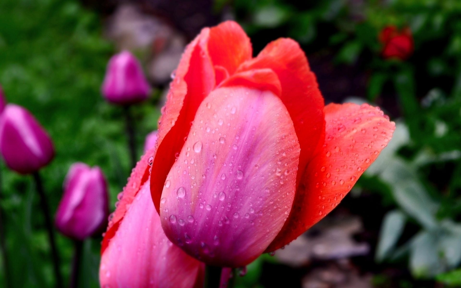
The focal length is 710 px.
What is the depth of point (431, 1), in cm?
102.0
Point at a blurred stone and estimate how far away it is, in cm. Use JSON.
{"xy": [325, 243], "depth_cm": 73.6}
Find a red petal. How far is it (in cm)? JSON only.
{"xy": [195, 90], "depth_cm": 25.9}
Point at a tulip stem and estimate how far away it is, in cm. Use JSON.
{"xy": [48, 228], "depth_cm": 44.3}
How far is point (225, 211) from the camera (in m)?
0.248
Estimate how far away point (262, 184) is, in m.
0.248
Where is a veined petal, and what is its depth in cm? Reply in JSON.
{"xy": [232, 178], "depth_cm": 24.8}
